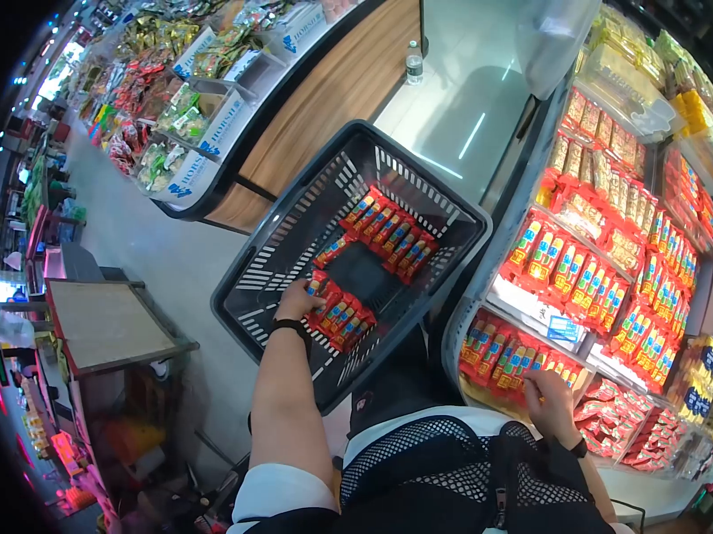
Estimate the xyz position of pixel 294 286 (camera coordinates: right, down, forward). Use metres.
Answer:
(-0.136, 0.043, 0.593)

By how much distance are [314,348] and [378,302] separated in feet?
0.633

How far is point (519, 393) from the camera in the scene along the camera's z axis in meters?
0.409

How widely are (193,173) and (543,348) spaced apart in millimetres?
920

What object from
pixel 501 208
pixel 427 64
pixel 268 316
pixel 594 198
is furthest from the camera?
pixel 427 64

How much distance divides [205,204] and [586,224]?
3.153ft

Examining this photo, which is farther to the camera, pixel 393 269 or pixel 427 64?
pixel 427 64

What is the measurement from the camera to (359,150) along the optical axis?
49.9 cm

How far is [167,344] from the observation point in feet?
4.105

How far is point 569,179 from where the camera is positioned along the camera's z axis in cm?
36.5

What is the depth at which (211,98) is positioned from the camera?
1.950ft

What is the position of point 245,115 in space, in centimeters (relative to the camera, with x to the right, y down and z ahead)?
(-34.5, -45.0, 68.7)

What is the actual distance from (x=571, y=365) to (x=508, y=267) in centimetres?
26.5

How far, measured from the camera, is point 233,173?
724 mm

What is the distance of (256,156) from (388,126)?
81.5 centimetres

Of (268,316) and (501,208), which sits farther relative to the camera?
(268,316)

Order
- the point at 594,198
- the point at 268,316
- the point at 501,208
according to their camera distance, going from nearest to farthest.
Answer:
the point at 594,198 < the point at 501,208 < the point at 268,316

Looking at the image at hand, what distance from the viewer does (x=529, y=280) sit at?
405mm

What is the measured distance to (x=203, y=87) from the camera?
657 millimetres

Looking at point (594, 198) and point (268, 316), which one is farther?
point (268, 316)

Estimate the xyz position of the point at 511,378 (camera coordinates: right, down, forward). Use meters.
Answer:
(0.277, 0.206, 0.413)

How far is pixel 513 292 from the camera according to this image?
17.97 inches

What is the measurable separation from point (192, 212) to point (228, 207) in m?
0.125
